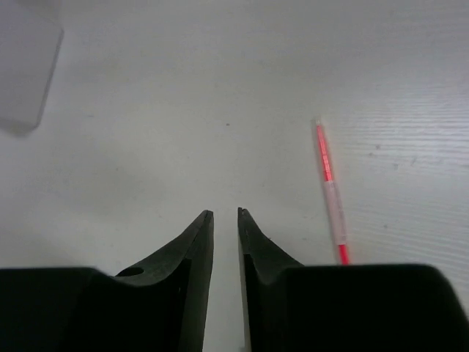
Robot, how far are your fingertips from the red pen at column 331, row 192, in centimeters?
Roughly 11.0 cm.

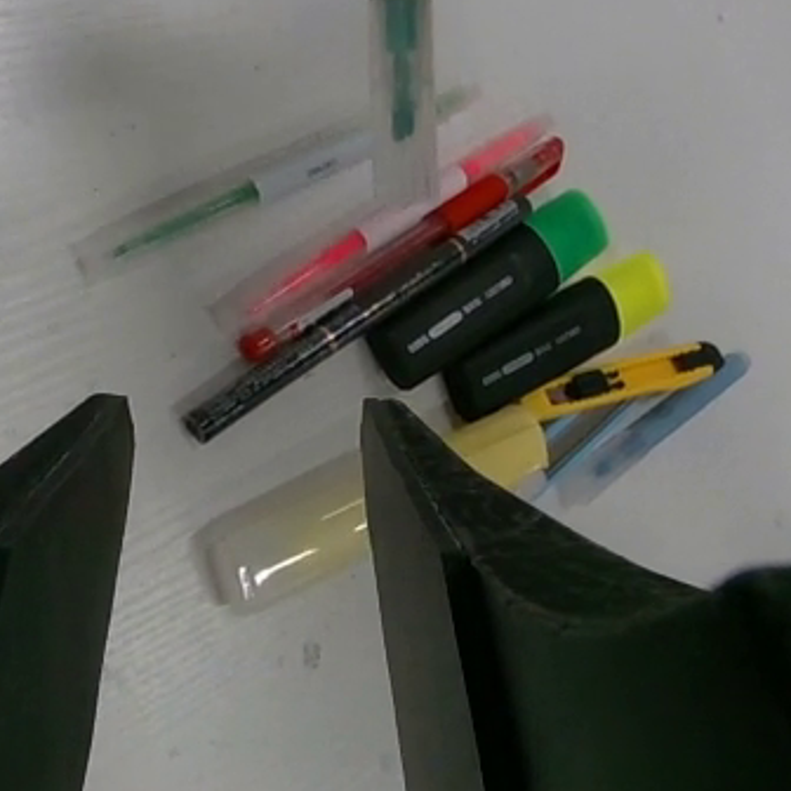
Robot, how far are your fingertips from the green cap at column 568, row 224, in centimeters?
Roughly 20.6 cm.

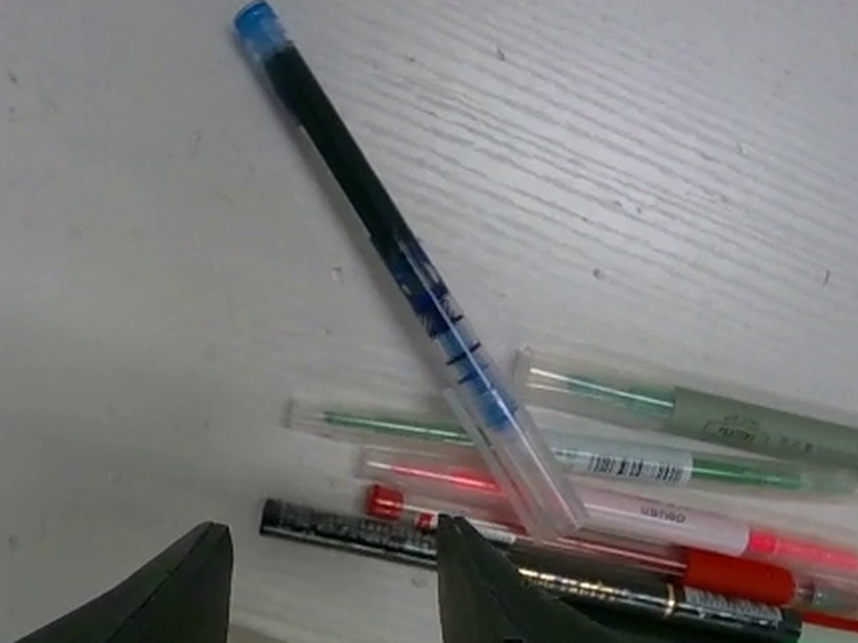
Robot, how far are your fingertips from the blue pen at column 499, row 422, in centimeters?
Roughly 6.4 cm.

